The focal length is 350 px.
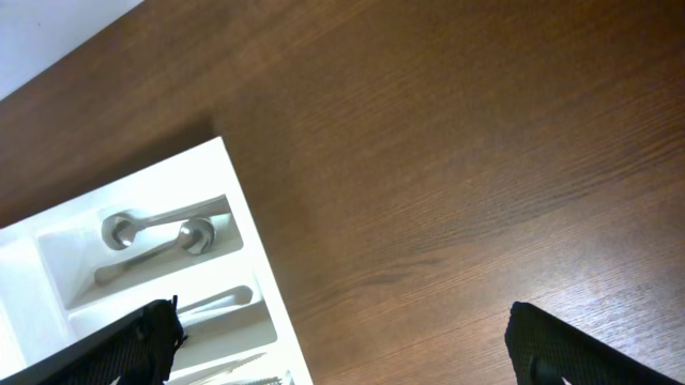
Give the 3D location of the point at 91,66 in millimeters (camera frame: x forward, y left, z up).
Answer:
(425, 306, 154)

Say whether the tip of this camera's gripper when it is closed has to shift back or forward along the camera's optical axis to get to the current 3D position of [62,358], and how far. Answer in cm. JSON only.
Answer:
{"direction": "back", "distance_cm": 3.3}

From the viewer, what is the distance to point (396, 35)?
36.4 centimetres

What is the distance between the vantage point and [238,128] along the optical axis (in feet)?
1.31

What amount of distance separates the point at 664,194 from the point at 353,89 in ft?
1.05

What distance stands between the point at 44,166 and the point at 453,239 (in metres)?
0.51

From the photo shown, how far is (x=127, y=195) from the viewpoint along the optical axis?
0.37 metres

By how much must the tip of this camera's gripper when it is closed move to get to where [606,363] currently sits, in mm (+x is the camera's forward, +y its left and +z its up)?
(-33, -48, 4)

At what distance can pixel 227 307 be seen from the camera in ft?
1.34

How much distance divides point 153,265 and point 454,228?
0.34 metres

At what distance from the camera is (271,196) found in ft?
1.30

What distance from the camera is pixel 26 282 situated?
0.42 m

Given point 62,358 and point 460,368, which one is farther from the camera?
point 460,368

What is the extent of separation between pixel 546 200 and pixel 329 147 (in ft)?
0.76

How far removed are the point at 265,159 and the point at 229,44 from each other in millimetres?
139

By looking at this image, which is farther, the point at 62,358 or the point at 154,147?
the point at 154,147

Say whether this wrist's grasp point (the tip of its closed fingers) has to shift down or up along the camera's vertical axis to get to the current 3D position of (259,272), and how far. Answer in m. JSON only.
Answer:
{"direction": "down", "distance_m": 0.047}

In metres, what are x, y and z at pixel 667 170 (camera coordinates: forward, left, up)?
(0.330, -0.315, 0.020)

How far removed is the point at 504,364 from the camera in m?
0.36

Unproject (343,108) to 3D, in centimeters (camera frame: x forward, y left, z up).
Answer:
(37.8, -0.4, 9.0)

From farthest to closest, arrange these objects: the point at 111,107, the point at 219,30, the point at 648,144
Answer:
the point at 111,107 → the point at 219,30 → the point at 648,144

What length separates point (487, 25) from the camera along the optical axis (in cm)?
34.9

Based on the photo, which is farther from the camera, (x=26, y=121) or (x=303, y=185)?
(x=26, y=121)

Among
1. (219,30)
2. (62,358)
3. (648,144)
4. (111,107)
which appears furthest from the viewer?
(111,107)

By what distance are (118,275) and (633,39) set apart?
0.61 meters

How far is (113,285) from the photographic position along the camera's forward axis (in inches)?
15.97

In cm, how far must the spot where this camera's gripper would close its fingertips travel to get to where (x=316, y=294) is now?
31.1
